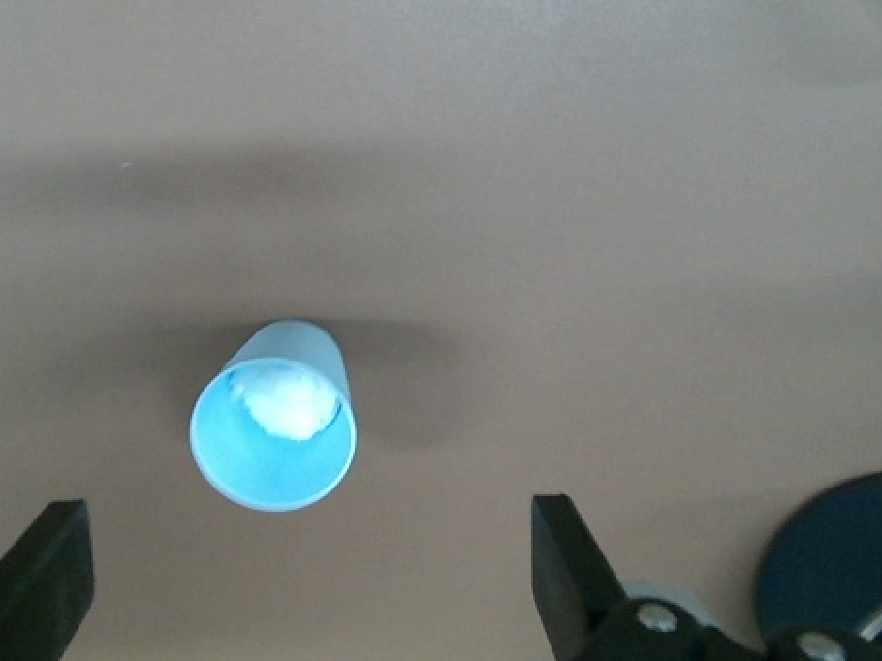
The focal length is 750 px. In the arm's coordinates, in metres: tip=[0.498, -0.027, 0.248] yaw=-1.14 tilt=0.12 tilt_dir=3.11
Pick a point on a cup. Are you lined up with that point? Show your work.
Cup: at (274, 433)
Going straight down, the gripper lands at: (362, 243)
Offset right in the image ~ -0.048 m
Offset up in the image ~ -0.099 m
Image right, in the arm's axes = (cos(yaw), sin(yaw)) = (cos(-1.14), sin(-1.14)) = (0.418, -0.909)
Image up, in the arm's axes = (-sin(yaw), cos(yaw)) = (0.909, 0.418)
Move = offset right * image right + offset up * image up = -0.048 * (0.418, -0.909) + (-0.099) * (0.909, 0.418) = (-0.110, 0.002) m
Target = tip + move = (0.498, -0.027) + (-0.110, 0.002) = (0.388, -0.025) m
Distance to move = sqrt((-0.110)**2 + 0.002**2) = 0.110 m
Lined up (within 0.02 m)? 0.110 >= 0.02, so no
